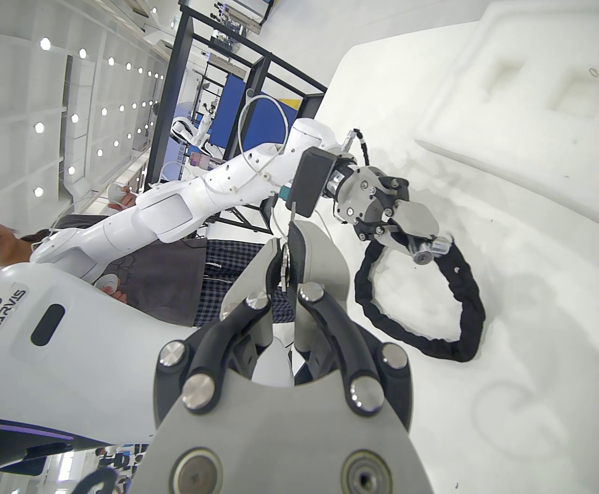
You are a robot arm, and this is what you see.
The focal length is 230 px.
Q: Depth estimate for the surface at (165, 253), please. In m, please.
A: 0.740 m
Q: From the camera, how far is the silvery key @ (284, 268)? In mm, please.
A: 113 mm
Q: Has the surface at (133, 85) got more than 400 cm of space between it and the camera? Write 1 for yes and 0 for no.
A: 1
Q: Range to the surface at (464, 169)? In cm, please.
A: 29.5 cm
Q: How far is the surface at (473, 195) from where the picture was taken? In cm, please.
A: 28.0 cm
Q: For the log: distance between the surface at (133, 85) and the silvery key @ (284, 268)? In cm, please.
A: 775.3 cm
